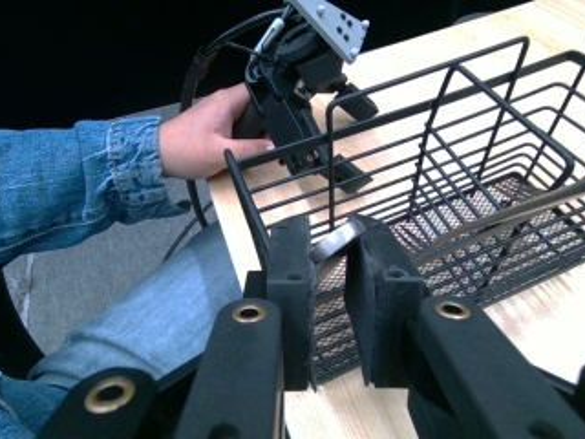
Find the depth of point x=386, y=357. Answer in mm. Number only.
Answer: 78
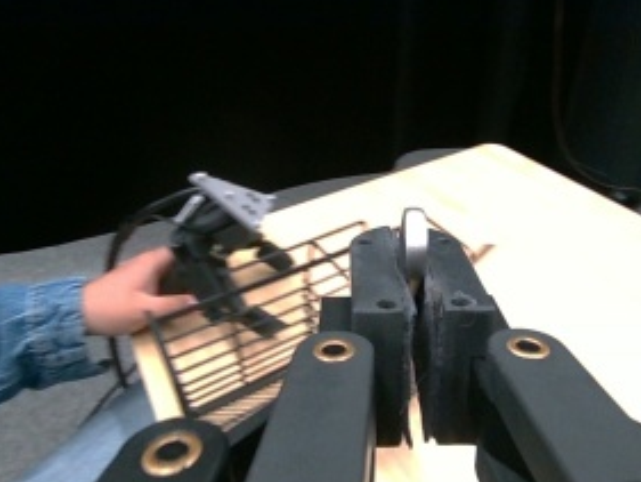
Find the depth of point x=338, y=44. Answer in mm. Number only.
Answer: 1364
